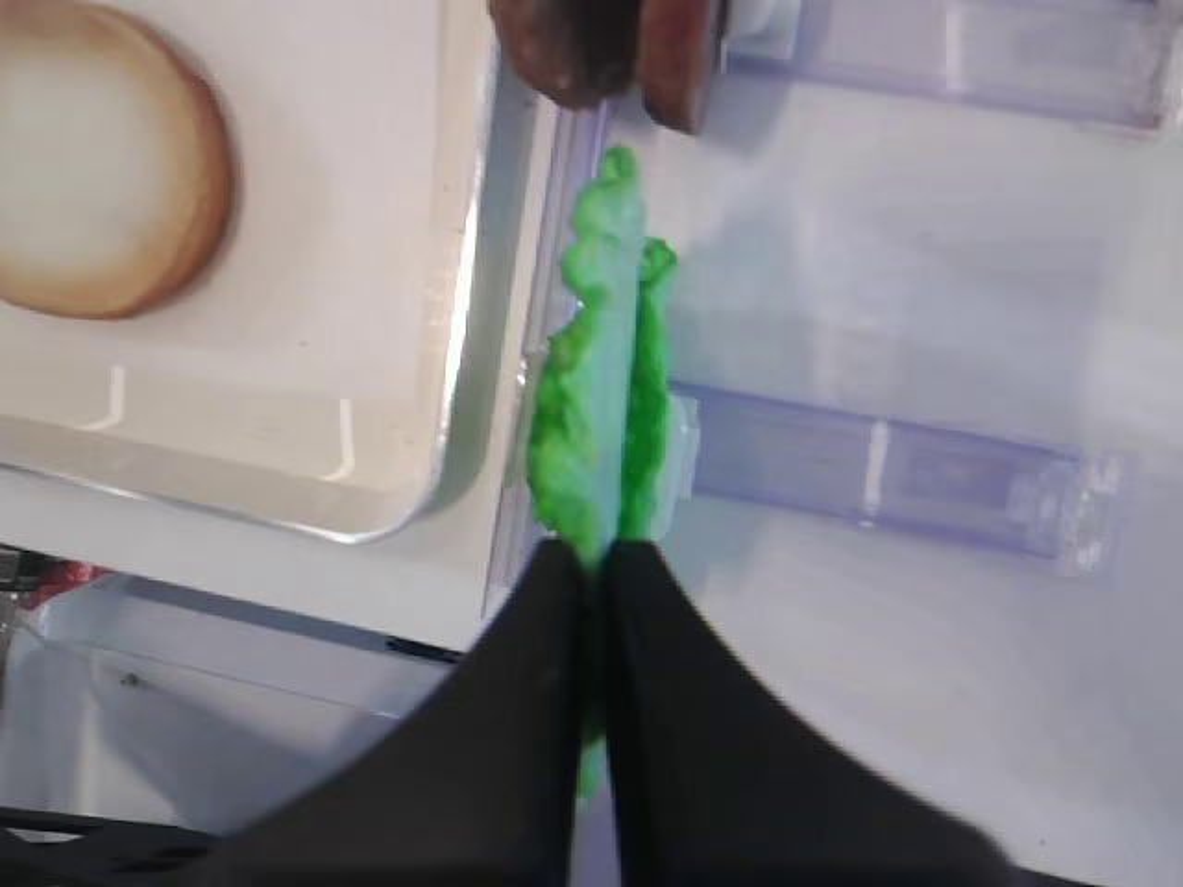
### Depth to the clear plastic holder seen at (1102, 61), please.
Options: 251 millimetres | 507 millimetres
251 millimetres

